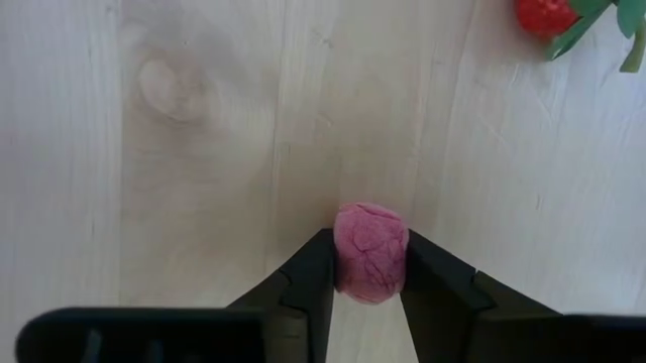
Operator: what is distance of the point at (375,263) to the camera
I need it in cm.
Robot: Depth: 8.5 cm.
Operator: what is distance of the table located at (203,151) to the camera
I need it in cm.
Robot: Depth: 9.3 cm.
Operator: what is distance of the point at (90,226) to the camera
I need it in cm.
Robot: Depth: 9.2 cm.
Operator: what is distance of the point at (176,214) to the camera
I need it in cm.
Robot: Depth: 9.5 cm.
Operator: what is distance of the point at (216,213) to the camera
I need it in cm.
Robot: Depth: 9.6 cm.
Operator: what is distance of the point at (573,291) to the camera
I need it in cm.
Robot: Depth: 11.6 cm.
